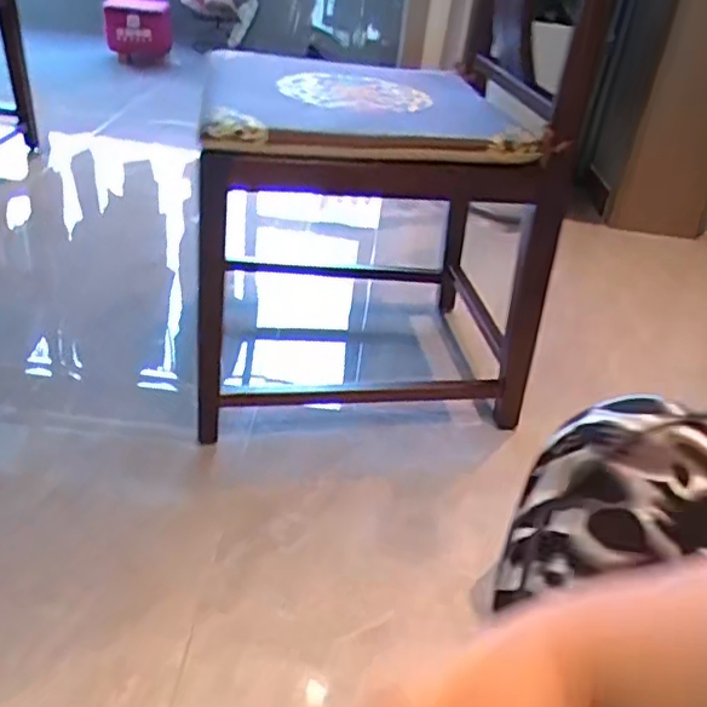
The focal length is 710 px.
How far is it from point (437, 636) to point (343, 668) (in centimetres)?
11.8

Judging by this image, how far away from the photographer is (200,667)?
2.536 feet

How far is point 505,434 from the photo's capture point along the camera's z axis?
1179 mm

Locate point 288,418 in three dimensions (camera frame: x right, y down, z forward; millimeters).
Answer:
(-105, 105, 1152)

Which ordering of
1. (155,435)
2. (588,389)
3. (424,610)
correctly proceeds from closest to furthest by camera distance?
(424,610) → (155,435) → (588,389)

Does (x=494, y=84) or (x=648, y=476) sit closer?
(x=648, y=476)

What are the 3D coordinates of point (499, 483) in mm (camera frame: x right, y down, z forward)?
(215, 192, 1047)

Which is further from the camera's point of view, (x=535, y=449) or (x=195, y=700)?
(x=535, y=449)

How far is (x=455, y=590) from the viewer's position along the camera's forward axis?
2.926ft

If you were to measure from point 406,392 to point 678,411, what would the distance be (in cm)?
68.2

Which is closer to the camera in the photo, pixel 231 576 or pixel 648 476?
pixel 648 476

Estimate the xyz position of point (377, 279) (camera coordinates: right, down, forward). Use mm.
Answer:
(50, -157, 1495)

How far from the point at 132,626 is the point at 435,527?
0.417 m

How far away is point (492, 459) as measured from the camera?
3.599 ft

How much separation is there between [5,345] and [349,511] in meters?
1.126

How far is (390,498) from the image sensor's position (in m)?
1.042

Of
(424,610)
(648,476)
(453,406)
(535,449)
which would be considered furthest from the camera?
(453,406)

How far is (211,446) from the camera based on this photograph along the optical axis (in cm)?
108.2

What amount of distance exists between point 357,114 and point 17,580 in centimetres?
74.1

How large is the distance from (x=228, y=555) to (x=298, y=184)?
0.478 metres

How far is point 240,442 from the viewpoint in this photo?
111.7 cm

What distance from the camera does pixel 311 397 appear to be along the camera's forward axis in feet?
3.547

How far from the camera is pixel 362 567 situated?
2.998 ft
